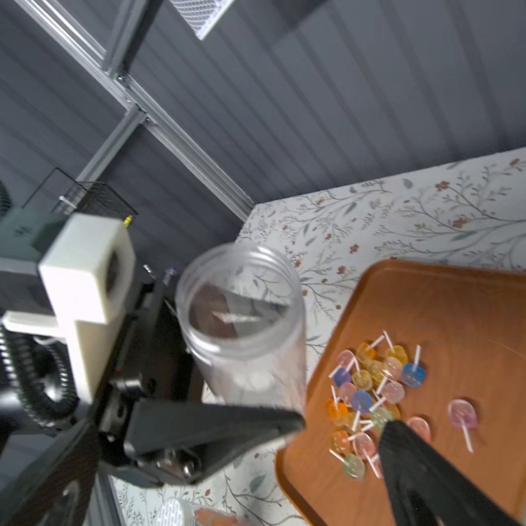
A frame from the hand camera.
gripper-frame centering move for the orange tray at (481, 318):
9.4 in right, 3.7 in down.
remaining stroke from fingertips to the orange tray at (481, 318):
7.5 in.
